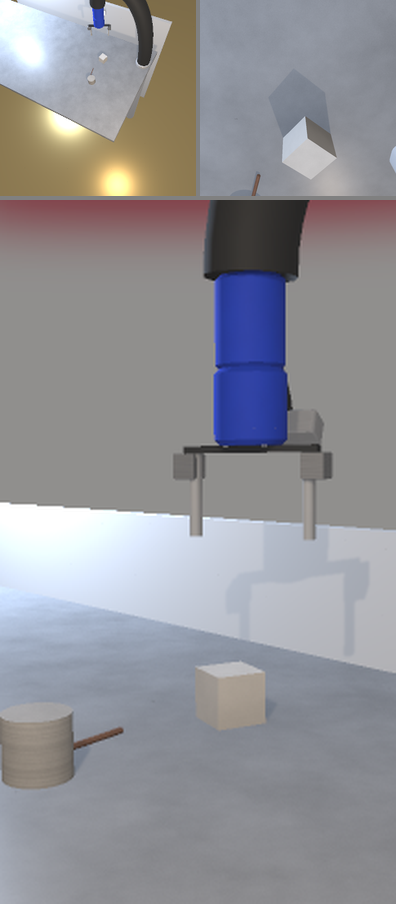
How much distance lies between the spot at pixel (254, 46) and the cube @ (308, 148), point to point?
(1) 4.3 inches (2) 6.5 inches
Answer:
(1)
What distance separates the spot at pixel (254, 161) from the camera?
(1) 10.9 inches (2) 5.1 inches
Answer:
(1)
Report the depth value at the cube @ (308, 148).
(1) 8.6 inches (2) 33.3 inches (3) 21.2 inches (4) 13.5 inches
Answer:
(1)
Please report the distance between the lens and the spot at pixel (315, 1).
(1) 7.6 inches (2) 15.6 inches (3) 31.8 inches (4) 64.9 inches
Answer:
(1)
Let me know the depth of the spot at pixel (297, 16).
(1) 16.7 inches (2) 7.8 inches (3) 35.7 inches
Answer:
(2)
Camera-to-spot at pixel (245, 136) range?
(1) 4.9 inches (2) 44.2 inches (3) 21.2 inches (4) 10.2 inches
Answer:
(4)
